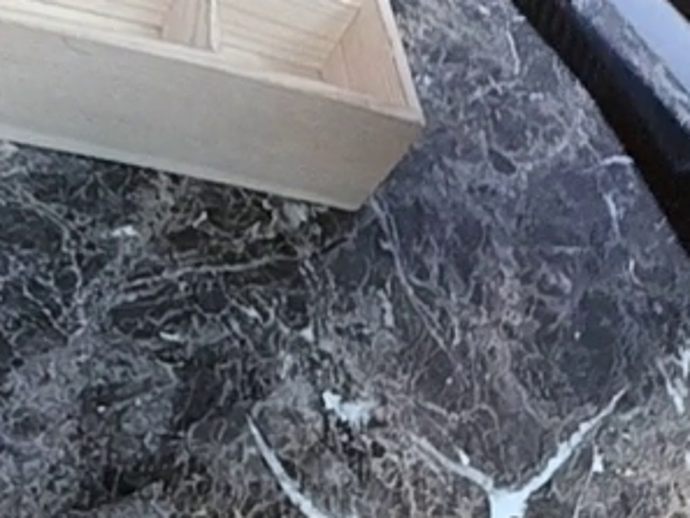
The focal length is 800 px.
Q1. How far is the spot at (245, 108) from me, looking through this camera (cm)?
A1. 26.1

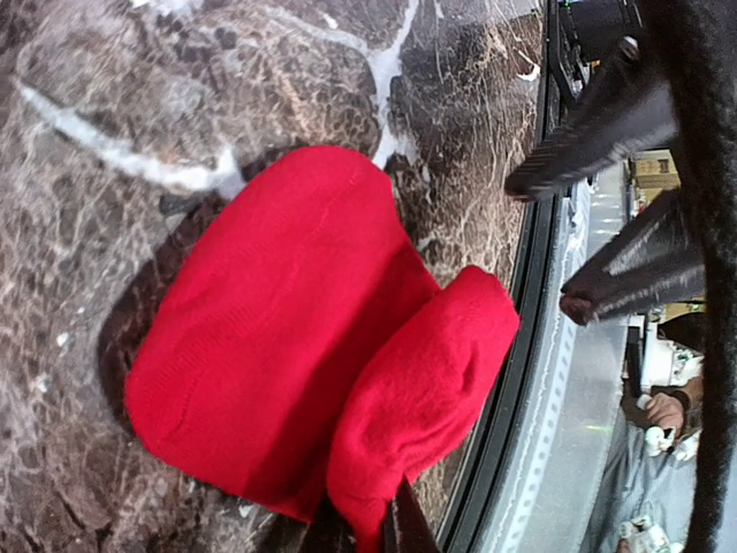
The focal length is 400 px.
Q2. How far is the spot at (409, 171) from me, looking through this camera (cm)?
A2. 12.0

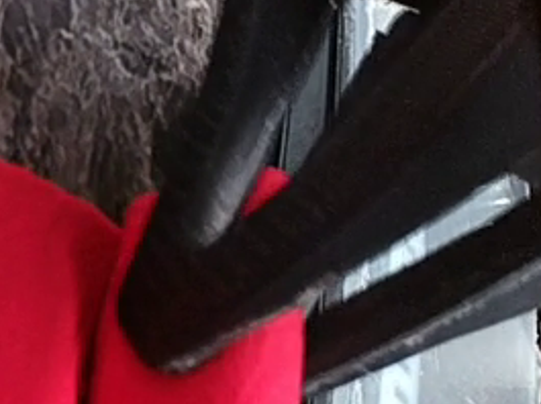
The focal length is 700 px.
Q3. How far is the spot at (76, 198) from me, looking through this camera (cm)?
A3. 9.6

